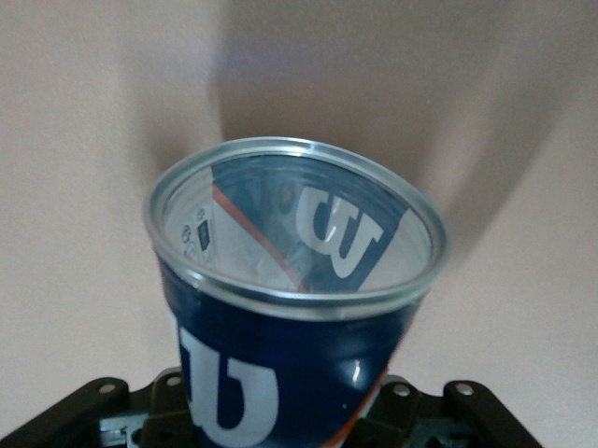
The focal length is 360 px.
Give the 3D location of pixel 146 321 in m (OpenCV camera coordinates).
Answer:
(-0.080, 0.048, 0.184)

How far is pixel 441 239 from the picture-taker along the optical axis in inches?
5.67

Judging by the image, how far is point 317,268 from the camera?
0.465 feet

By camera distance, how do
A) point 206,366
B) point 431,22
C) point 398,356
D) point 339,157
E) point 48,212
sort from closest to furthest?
point 206,366
point 431,22
point 339,157
point 48,212
point 398,356

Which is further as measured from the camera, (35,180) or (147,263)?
(147,263)

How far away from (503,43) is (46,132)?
152 millimetres

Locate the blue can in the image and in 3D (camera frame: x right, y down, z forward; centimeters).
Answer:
(280,355), at (-0.4, 2.6, 7.4)

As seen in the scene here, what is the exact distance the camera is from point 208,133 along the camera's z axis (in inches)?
4.92

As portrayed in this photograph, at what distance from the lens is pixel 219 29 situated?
0.106 meters

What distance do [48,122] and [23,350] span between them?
5.85 inches

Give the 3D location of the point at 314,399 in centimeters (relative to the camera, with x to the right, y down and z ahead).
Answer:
(0.3, 3.8, 8.1)

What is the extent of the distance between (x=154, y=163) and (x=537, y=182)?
141mm

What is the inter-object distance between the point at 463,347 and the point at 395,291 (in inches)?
3.03

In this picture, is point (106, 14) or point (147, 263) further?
point (147, 263)

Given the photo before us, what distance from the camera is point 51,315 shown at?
0.184 m

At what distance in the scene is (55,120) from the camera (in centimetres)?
12.4

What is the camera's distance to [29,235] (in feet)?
0.506

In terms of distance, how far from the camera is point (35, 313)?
18.4 cm
